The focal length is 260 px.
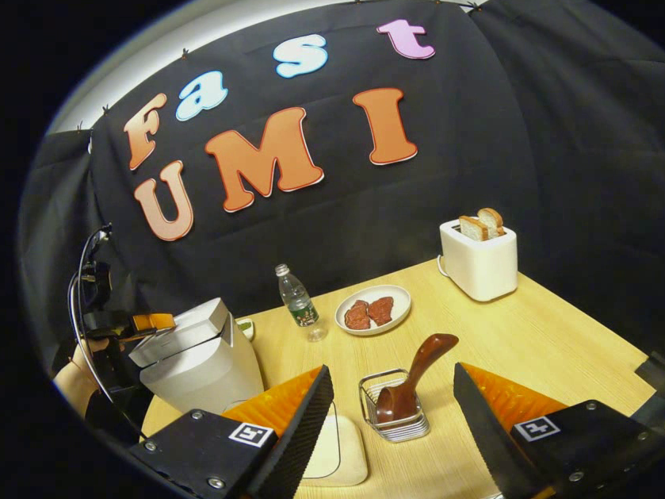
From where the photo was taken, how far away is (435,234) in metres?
0.84

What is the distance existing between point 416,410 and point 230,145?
2.993 feet

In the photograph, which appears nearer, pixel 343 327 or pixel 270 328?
pixel 343 327

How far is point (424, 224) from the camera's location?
2.722 ft

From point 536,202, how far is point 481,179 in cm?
28.4

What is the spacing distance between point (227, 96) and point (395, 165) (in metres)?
0.68

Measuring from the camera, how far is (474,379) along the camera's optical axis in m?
0.10

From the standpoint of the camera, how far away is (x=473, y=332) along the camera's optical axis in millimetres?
405

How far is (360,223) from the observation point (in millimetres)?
833

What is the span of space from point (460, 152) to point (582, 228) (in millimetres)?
523

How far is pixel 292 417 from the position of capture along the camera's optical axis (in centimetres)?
8.6

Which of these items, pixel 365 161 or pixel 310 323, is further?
pixel 365 161

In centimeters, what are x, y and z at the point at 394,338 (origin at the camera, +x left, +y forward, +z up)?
(-12.4, 49.3, -21.3)

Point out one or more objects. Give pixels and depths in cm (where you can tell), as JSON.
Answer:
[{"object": "wooden spoon", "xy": [417, 374], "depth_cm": 24.2}, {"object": "white rice cooker", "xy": [199, 358], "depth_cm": 34.0}, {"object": "wire chopstick holder", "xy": [403, 431]}]

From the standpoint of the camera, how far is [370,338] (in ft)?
1.72

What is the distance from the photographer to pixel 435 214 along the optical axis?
2.680 feet

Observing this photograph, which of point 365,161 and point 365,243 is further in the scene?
point 365,243

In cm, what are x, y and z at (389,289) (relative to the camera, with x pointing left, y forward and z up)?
(-15.4, 67.3, -12.6)
